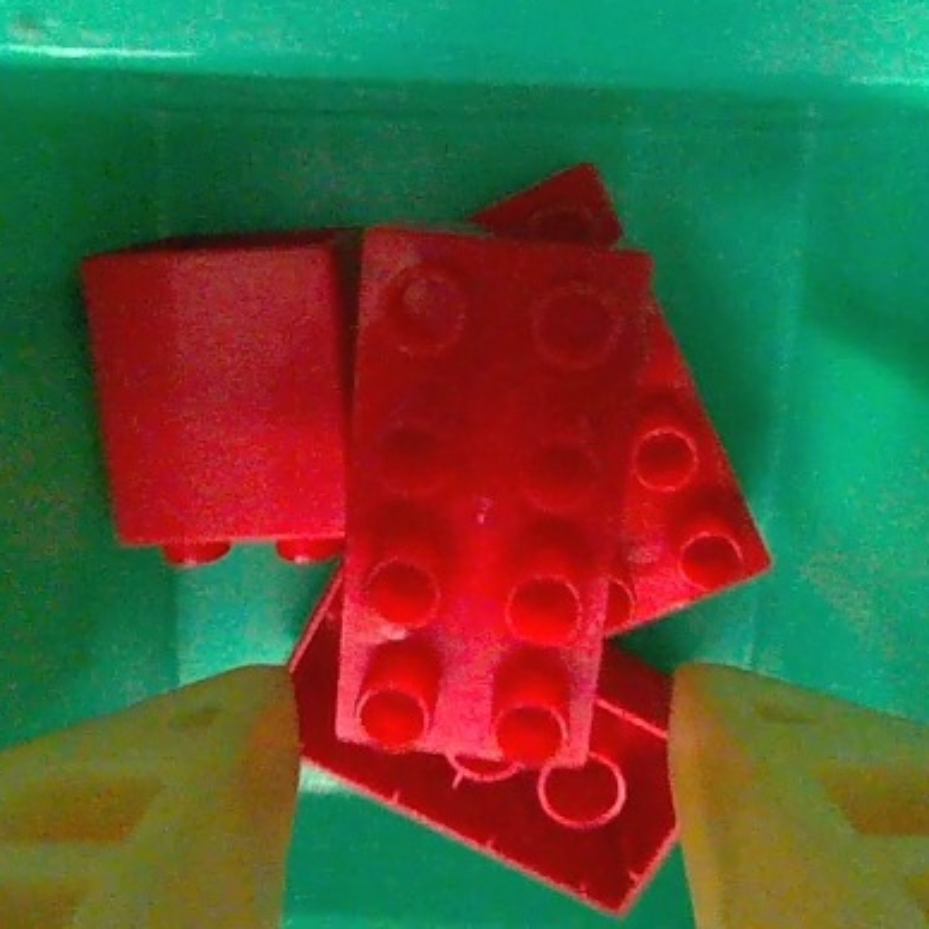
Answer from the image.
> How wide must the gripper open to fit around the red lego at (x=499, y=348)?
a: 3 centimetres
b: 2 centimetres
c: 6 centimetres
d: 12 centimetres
a
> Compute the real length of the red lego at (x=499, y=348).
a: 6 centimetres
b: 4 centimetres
a
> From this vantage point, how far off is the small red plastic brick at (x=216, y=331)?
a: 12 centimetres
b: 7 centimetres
a
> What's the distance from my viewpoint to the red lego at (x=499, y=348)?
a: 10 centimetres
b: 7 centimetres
a
